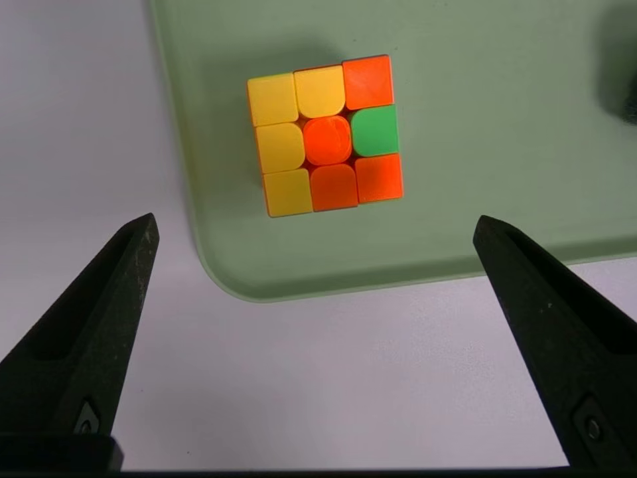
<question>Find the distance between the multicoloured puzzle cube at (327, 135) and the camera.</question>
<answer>Approx. 16.8 centimetres.</answer>
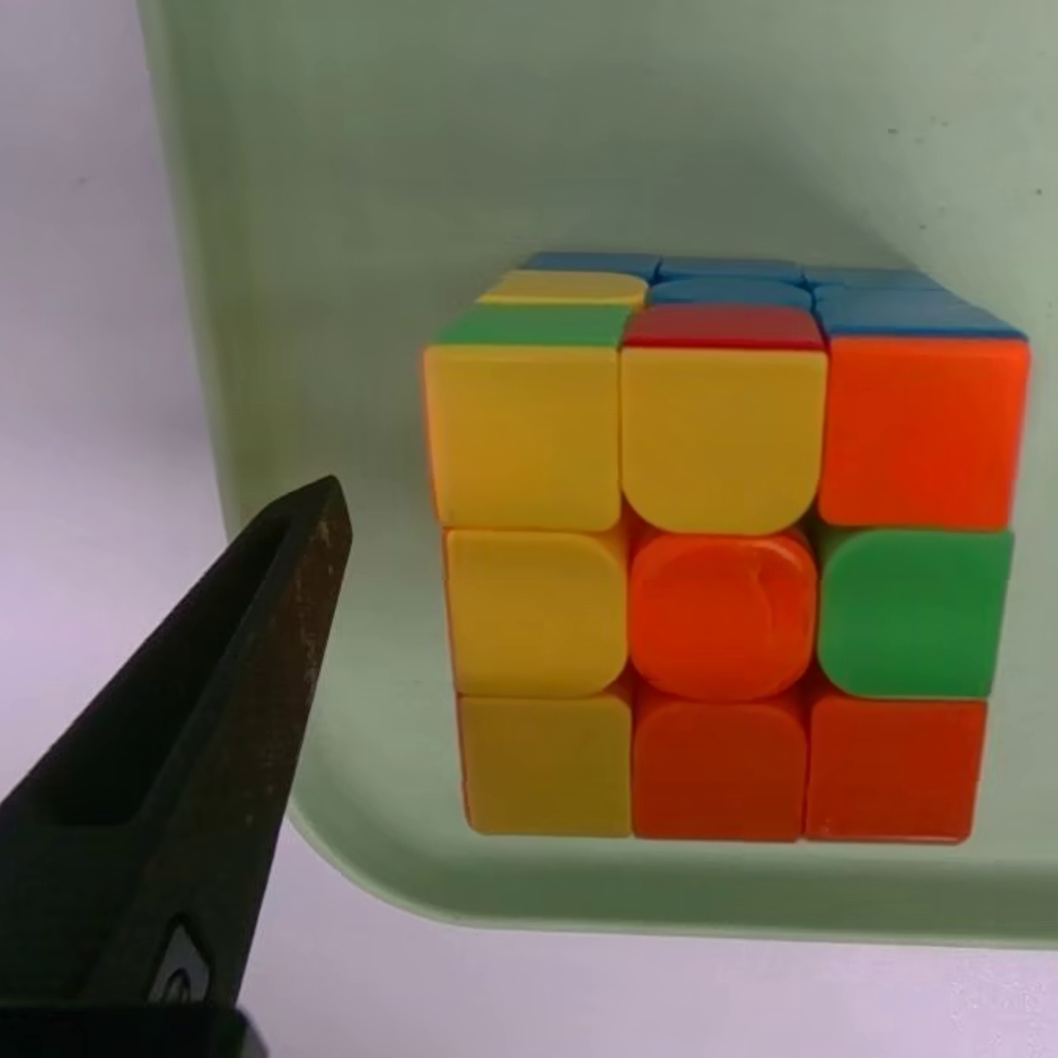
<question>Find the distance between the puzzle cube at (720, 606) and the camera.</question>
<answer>Approx. 10.1 centimetres.</answer>
